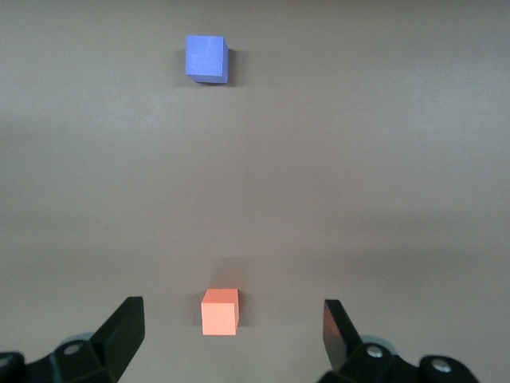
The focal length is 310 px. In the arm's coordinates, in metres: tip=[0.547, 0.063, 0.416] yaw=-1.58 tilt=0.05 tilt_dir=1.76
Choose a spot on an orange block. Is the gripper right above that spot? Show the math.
Orange block: at (220, 302)
Going straight down, the gripper lands at: (259, 197)
Gap right in the picture ≈ -0.071 m
Gap up in the picture ≈ -0.184 m
Picture right, in the arm's axes = (cos(yaw), sin(yaw)) = (cos(-1.58), sin(-1.58)) = (-0.009, -1.000)
Picture up, in the arm's axes = (-sin(yaw), cos(yaw)) = (1.000, -0.009)
Move = gap right × picture right + gap up × picture up = -0.071 × (-0.009, -1.000) + (-0.184) × (1.000, -0.009) = (-0.183, 0.073) m
Goal = tip + move = (0.547, 0.063) + (-0.183, 0.073) = (0.364, 0.136) m
Length of the move = √((-0.183)² + 0.073²) = 0.197 m
Lined up (within 0.02 m)? 0.197 ≥ 0.02, so no
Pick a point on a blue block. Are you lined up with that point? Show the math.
Blue block: at (205, 51)
Going straight down, the gripper lands at: (259, 197)
Gap right in the picture ≈ -0.079 m
Gap up in the picture ≈ 0.239 m
Picture right, in the arm's axes = (cos(yaw), sin(yaw)) = (cos(-1.58), sin(-1.58)) = (-0.009, -1.000)
Picture up, in the arm's axes = (-sin(yaw), cos(yaw)) = (1.000, -0.009)
Move = gap right × picture right + gap up × picture up = -0.079 × (-0.009, -1.000) + 0.239 × (1.000, -0.009) = (0.240, 0.077) m
Goal = tip + move = (0.547, 0.063) + (0.240, 0.077) = (0.787, 0.140) m
Length of the move = √(0.240² + 0.077²) = 0.252 m
Lined up (within 0.02 m)? 0.252 ≥ 0.02, so no
